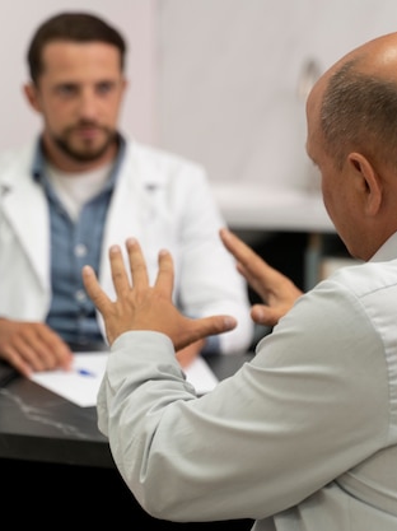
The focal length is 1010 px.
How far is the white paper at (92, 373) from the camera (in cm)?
173.4
